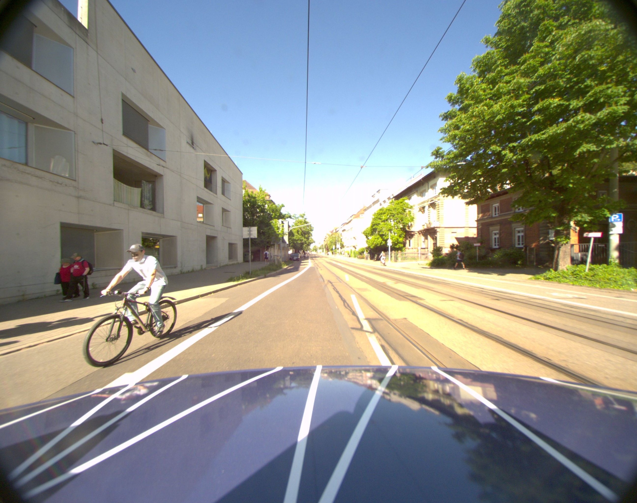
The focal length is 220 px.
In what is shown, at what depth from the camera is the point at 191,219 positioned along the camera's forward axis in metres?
17.3

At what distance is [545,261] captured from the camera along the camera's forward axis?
1825 cm

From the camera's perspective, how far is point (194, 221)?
58.0 feet

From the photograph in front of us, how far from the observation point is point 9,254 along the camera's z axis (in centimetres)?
689

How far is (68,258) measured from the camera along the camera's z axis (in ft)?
28.9

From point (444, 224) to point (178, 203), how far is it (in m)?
31.7

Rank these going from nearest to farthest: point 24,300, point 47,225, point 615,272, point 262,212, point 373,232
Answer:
point 24,300 < point 47,225 < point 615,272 < point 262,212 < point 373,232

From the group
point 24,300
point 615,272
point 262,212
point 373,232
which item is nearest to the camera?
point 24,300

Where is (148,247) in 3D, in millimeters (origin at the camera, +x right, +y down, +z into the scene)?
(-12593, -444, 16408)

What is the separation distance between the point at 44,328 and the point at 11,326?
892 millimetres

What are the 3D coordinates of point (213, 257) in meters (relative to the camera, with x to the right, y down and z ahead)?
(-10.51, 0.34, 22.11)

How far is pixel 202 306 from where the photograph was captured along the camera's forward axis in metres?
7.74

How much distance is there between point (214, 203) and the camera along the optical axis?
21.5 metres

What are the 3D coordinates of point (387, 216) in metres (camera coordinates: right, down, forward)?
(10.44, -5.82, 34.47)

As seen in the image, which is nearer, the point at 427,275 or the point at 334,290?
the point at 334,290

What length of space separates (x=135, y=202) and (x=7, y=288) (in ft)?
22.5

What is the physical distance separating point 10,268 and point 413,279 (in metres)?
16.0

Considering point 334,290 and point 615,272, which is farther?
point 615,272

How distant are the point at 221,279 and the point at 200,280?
1.23 metres

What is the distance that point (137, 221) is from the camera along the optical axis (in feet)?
39.4

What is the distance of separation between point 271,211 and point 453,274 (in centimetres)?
2724

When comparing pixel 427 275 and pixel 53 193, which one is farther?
pixel 427 275

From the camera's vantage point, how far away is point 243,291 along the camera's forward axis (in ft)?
34.6
